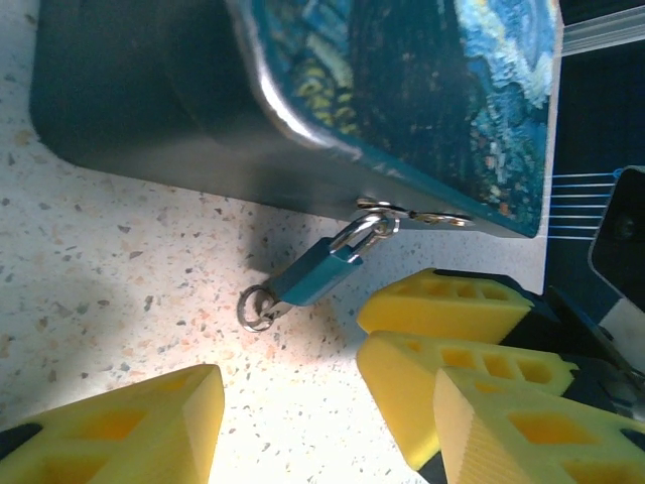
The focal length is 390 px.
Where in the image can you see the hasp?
[402,214]

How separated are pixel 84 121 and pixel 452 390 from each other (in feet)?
0.30

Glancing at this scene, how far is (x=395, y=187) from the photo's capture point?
0.253 ft

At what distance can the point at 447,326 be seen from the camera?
0.502ft

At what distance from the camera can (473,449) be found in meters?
0.07

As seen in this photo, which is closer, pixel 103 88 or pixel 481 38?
pixel 103 88

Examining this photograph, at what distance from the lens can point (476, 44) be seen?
0.309ft

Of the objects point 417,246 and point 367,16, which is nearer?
point 367,16

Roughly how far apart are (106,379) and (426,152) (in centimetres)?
9.7

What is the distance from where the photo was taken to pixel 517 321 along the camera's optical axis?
5.94 inches

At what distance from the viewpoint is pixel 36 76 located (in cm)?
8.5

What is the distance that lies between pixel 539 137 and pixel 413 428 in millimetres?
114

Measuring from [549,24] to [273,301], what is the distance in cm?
15.5

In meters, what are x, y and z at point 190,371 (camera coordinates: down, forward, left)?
(0.028, 0.084, 0.028)

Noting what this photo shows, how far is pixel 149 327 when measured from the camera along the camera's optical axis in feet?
0.36

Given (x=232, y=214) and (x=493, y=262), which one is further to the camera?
(x=493, y=262)

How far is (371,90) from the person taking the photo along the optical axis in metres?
0.06

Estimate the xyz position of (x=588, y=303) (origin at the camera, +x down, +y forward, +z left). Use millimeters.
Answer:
(102, 644, -441)
